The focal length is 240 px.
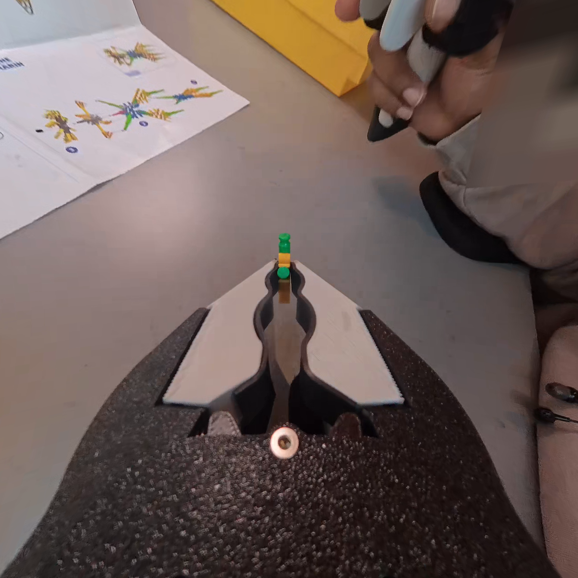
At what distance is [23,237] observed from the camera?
0.475 ft

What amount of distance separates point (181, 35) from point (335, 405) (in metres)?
0.417

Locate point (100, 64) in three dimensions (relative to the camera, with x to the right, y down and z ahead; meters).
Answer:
(-0.174, -0.207, 0.224)

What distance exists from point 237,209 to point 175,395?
6.60 inches

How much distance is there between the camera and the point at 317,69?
32.4 centimetres

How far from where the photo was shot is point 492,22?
0.135 m

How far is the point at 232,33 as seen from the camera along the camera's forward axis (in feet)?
1.056

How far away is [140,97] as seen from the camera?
222mm

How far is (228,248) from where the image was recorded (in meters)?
0.185

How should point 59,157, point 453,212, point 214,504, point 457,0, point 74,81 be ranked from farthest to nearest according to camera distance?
1. point 453,212
2. point 74,81
3. point 59,157
4. point 457,0
5. point 214,504

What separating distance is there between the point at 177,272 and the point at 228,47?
0.325 meters

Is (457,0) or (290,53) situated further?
(290,53)

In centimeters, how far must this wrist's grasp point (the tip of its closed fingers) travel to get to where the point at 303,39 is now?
34.0

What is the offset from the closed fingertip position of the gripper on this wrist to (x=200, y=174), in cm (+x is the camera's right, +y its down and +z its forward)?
(-7.5, -8.3, 5.3)

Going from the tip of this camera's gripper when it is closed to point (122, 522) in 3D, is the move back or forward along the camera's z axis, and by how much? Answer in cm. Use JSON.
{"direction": "back", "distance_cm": 11.1}

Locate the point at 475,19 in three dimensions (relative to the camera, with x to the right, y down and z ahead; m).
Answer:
(0.102, -0.148, 0.133)

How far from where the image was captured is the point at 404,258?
0.239 metres

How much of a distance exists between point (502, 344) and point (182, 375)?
0.284m

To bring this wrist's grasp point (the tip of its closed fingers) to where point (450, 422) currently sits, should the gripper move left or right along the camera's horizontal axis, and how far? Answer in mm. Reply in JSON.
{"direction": "right", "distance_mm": 40}

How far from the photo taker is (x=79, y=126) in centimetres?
18.9

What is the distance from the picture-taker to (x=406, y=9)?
13.3 centimetres

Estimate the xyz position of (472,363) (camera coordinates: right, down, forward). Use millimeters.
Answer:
(158, 64, 208)

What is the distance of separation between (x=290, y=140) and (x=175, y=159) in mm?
125

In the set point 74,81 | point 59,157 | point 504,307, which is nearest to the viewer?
point 59,157

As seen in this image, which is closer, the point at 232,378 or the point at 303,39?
the point at 232,378

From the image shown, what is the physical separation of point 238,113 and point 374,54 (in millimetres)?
139

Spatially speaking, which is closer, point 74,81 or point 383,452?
point 383,452
